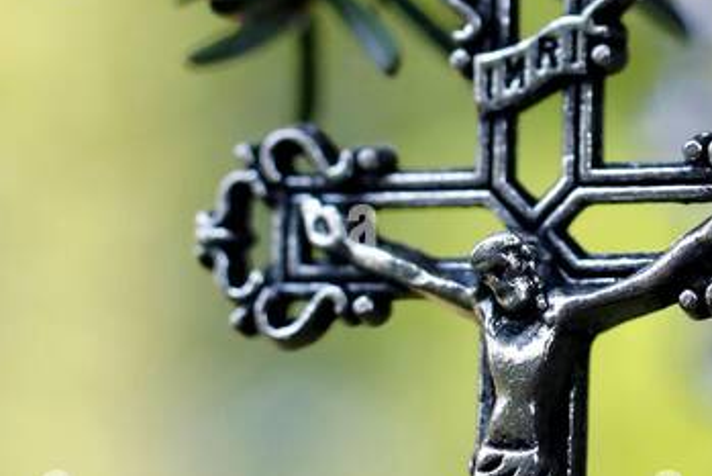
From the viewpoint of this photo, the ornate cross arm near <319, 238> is 6.2 inches away.
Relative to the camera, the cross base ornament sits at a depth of 6.0 inches.
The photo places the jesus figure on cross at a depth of 6.0 inches.
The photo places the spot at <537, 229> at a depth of 6.1 inches.
